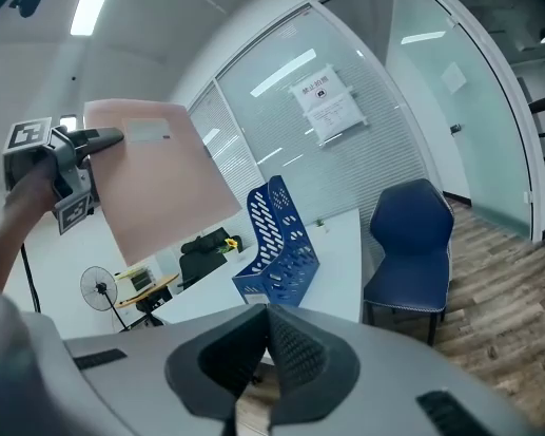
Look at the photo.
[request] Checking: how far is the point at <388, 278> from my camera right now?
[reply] 657 millimetres
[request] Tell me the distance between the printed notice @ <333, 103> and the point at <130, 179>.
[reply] 1143 millimetres
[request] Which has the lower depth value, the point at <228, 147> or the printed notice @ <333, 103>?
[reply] the printed notice @ <333, 103>
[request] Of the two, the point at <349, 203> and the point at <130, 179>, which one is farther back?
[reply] the point at <349, 203>
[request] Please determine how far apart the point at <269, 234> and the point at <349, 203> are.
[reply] 787 millimetres
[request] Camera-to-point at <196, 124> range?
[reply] 1469 millimetres
